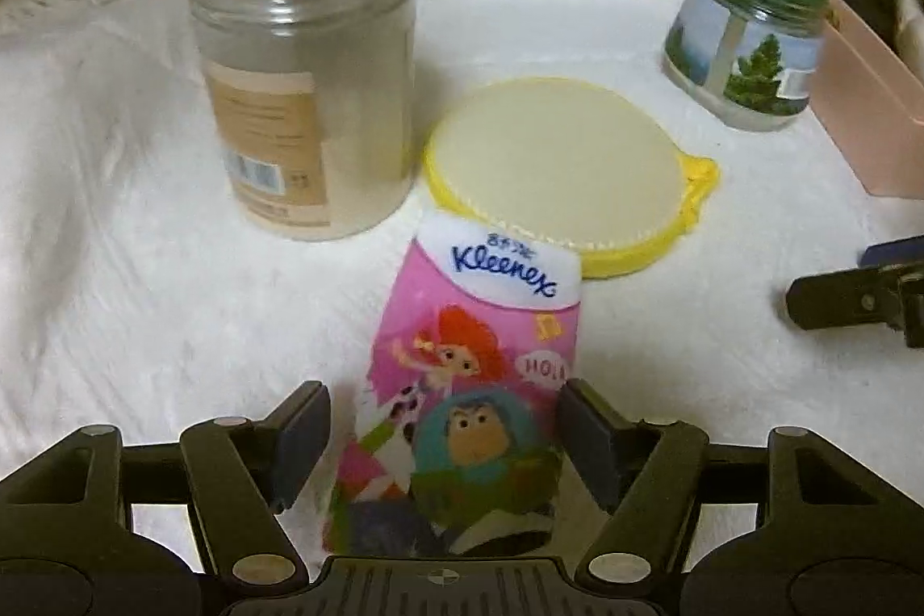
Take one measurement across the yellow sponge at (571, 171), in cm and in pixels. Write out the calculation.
Physical span ~ 10.8 cm
Edge pixels: (446, 111), (690, 229)
Span in the image = sqrt((690 - 446)**2 + (229 - 111)**2) = 271 px
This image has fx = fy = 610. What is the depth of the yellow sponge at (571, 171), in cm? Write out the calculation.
Depth = focal length * physical span / span in the image = 610 * 10.8 / 271 = 24.3 cm
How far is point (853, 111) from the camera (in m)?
0.263
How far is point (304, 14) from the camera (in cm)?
15.9
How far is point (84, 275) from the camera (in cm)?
19.8
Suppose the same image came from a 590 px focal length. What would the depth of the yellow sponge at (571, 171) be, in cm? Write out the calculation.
Depth = focal length * physical span / span in the image = 590 * 10.8 / 271 = 23.5 cm
